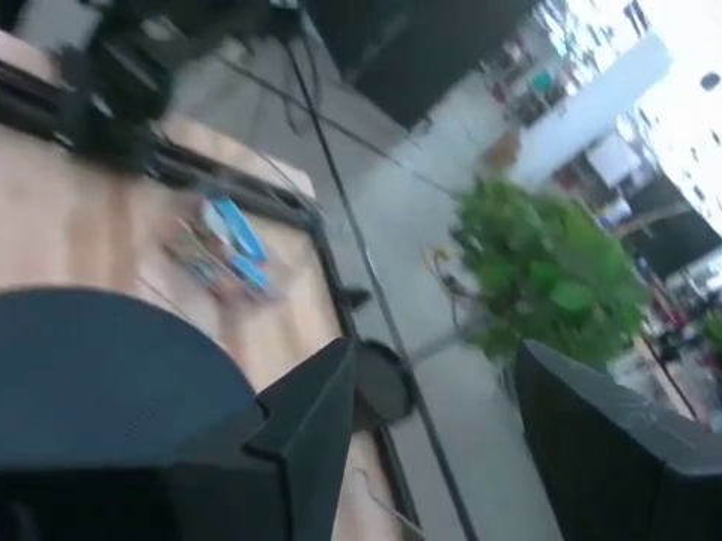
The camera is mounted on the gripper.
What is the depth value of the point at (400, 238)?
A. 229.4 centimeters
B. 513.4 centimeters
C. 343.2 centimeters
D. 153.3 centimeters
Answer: C. 343.2 centimeters
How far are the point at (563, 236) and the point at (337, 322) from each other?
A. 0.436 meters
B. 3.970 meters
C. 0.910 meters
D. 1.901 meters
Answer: A. 0.436 meters
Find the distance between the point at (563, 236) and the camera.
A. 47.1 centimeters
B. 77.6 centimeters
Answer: A. 47.1 centimeters
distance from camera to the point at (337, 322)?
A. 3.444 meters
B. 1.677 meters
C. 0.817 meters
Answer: C. 0.817 meters
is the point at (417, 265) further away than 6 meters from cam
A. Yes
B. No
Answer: B. No
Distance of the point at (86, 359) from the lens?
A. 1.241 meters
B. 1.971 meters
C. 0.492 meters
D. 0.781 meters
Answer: C. 0.492 meters
